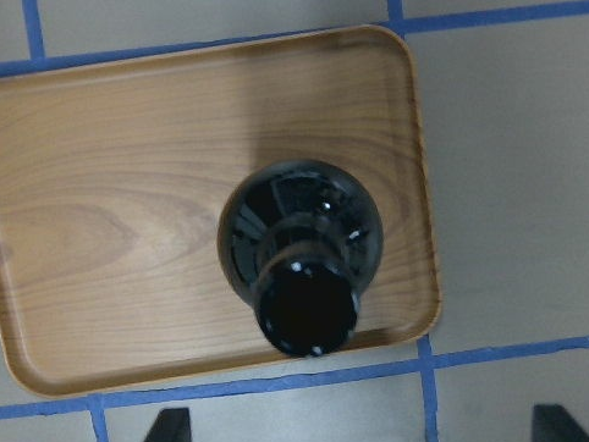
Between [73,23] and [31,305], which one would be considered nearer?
[73,23]

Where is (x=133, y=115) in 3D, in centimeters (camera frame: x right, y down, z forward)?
(-10.9, -7.2, 38.8)

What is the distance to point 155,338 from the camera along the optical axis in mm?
412

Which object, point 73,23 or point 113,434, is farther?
point 113,434

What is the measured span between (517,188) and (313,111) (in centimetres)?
15.6

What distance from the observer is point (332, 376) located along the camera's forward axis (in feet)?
1.370

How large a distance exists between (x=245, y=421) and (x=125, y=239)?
0.160 m

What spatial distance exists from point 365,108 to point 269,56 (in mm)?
74

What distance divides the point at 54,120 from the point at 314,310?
298 millimetres

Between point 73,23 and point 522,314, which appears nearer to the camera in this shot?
point 73,23

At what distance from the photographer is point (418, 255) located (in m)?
0.401

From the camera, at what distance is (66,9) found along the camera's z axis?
1.248ft

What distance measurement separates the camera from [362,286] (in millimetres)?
266

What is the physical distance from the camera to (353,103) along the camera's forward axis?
38.7 cm

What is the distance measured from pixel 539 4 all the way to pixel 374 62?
0.121 metres

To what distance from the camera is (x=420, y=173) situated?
39.4 cm

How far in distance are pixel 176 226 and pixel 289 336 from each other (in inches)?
9.99

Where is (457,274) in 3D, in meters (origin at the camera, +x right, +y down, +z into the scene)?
(0.119, 0.039, 0.407)

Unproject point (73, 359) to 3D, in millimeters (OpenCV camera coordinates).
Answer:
(-158, 100, 414)

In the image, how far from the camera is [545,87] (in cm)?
38.8

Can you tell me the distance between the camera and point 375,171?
1.292 feet
